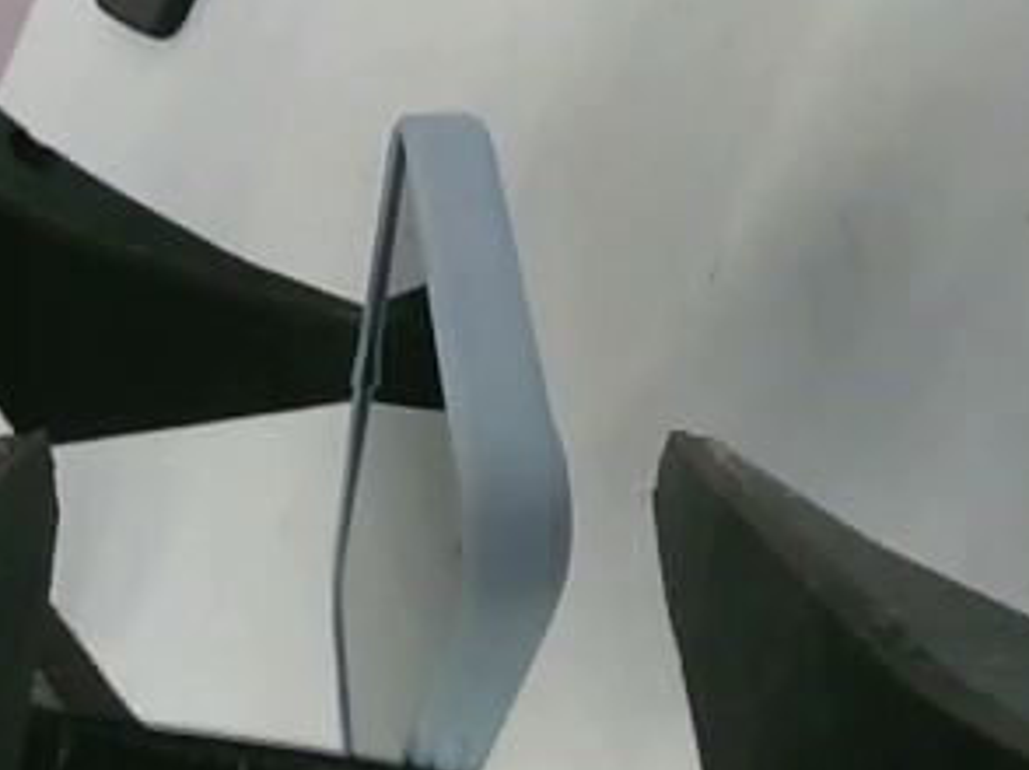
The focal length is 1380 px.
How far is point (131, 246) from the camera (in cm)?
21.1
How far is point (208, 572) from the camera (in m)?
0.494
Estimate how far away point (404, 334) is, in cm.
18.8
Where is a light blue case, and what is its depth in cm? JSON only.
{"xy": [484, 460], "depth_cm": 14.9}
